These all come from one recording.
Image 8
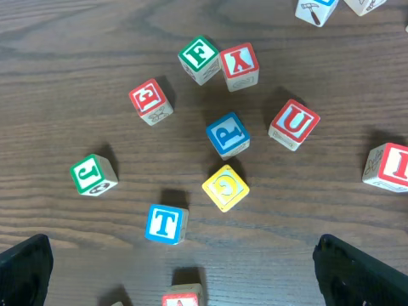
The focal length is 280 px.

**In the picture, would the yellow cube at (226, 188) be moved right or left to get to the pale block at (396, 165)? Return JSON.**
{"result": "right"}

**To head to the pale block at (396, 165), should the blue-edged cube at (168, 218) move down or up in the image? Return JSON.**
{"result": "up"}

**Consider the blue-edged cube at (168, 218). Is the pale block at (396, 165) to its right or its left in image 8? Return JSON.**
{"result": "right"}

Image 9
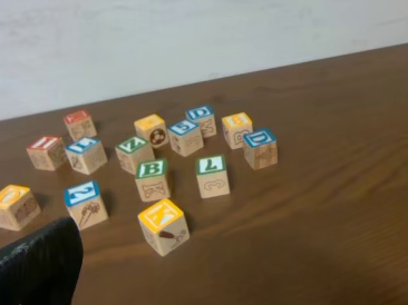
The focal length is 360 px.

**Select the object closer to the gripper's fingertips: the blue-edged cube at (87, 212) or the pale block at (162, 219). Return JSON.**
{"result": "pale block"}

